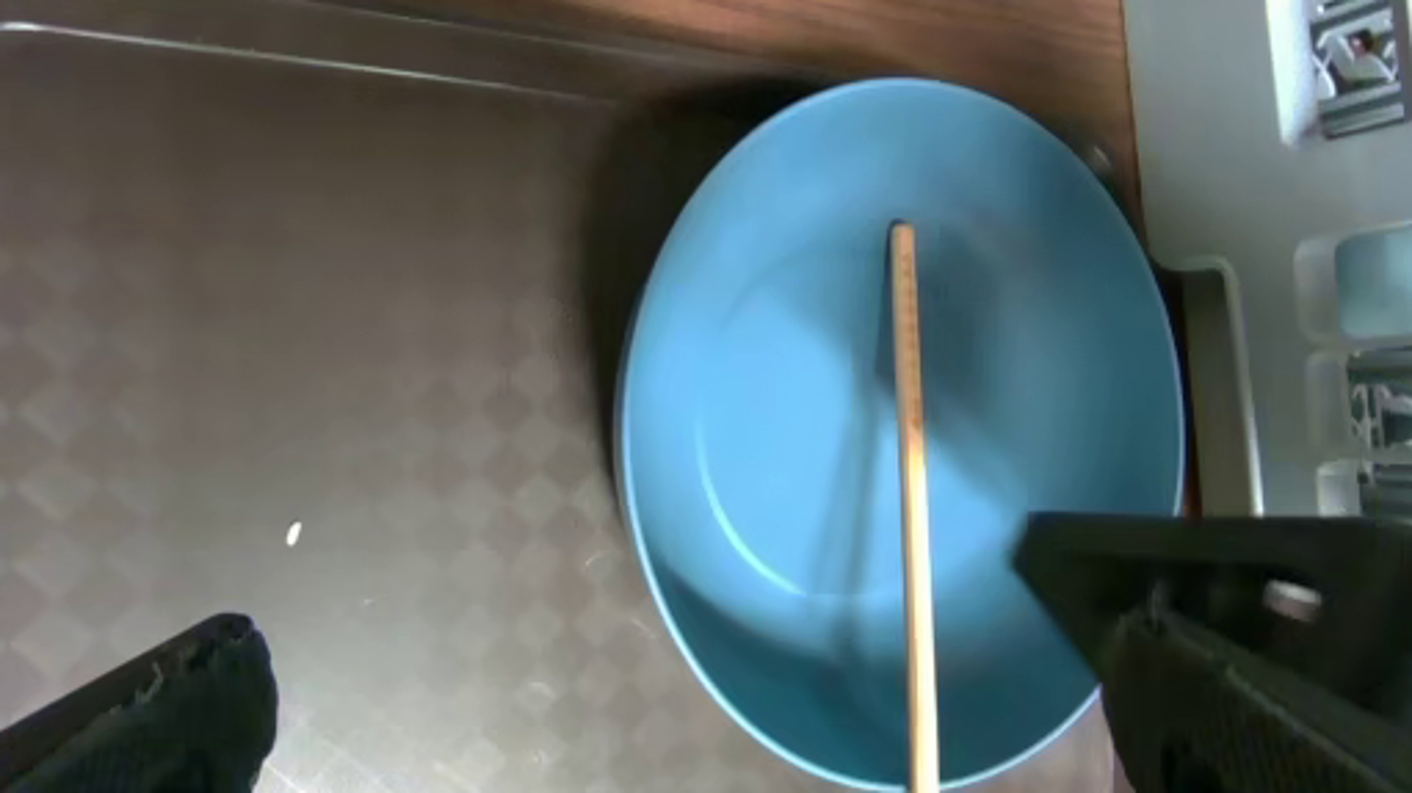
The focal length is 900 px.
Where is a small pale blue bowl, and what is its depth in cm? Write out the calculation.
Location: (758, 393)
Edge pixels: (760, 740), (1032, 123)
Size in the image = √((1032 - 760)² + (740 - 123)²) = 674 px
Physical size ≈ 20.3 cm
Depth = focal length × physical size / size in the image = 900 × 20.3 / 674 = 27.1 cm
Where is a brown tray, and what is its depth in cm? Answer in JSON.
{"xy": [227, 227], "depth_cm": 22.8}
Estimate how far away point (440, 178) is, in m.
0.252
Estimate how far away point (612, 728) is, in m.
0.262
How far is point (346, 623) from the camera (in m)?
0.233
